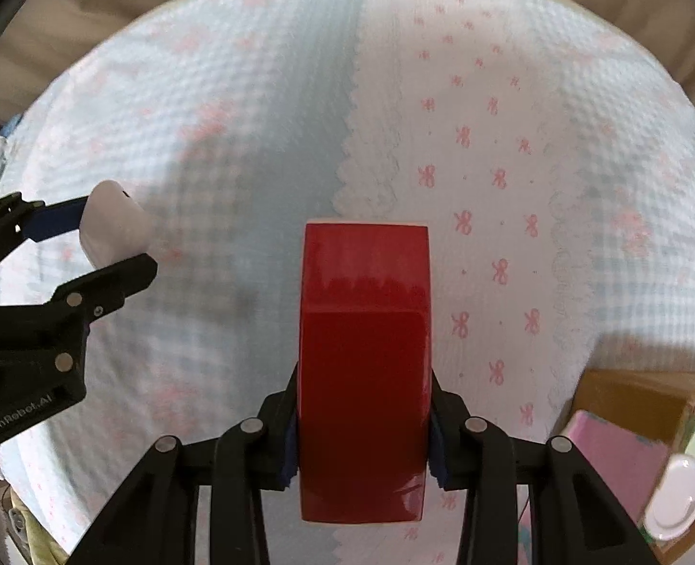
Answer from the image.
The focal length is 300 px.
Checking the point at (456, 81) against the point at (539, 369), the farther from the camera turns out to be the point at (456, 81).
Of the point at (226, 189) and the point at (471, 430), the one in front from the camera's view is the point at (471, 430).
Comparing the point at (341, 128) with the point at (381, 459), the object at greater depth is the point at (341, 128).
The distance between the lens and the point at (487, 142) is 0.171 metres.
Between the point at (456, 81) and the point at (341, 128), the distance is 0.101 metres.
